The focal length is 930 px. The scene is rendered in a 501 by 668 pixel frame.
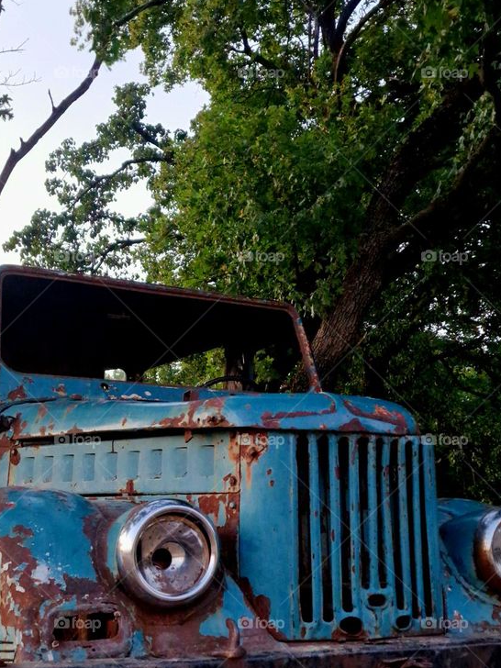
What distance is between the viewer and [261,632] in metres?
2.90

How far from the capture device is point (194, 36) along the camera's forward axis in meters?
13.4

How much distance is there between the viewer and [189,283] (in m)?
11.3

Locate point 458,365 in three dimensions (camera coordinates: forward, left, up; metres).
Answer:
(12.03, -2.68, -0.41)

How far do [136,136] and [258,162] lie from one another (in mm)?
8600

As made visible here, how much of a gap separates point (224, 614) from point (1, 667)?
711 millimetres

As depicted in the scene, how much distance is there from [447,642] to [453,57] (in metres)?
5.30

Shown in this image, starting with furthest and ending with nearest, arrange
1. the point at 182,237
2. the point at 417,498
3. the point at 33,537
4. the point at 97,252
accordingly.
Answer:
the point at 97,252 > the point at 182,237 > the point at 417,498 > the point at 33,537

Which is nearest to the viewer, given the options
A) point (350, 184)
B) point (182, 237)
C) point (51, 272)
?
point (51, 272)

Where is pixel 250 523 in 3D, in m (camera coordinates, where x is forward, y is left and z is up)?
(3.12, 0.00, -0.64)

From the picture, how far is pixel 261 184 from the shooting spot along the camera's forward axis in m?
10.3

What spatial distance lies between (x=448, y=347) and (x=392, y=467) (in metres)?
8.33

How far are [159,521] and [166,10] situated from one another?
13213 millimetres

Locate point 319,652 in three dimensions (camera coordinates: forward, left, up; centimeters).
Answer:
(284, -21, -99)

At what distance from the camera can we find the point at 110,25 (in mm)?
9571

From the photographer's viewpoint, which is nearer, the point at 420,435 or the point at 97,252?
the point at 420,435

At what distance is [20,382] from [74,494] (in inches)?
43.2

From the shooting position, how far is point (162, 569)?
2.87 meters

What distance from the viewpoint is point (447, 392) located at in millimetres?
11458

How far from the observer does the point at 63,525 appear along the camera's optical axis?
9.79ft

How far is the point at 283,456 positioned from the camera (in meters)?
3.16

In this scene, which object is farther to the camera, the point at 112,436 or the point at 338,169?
the point at 338,169

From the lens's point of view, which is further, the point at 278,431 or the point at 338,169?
the point at 338,169
